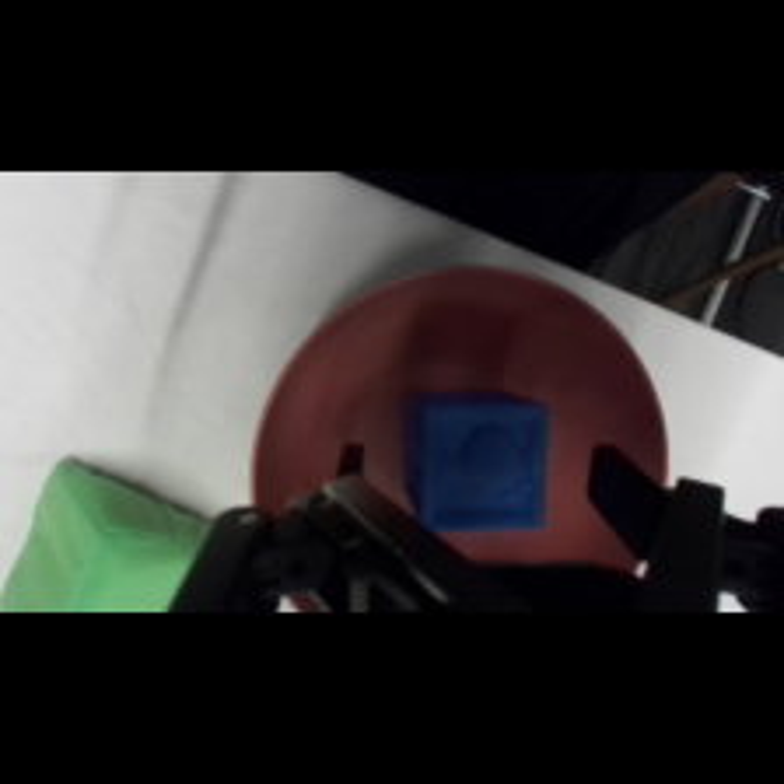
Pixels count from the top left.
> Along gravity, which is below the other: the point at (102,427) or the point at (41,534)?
the point at (102,427)
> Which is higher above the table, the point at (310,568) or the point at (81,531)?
the point at (310,568)
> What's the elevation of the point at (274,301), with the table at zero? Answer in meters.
0.000 meters
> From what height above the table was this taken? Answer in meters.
0.222 meters
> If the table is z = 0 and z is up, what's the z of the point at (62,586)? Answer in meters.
0.040 meters
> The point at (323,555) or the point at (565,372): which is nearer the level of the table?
the point at (565,372)
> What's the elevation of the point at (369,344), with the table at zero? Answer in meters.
0.021 meters
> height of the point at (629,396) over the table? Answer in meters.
0.050 meters
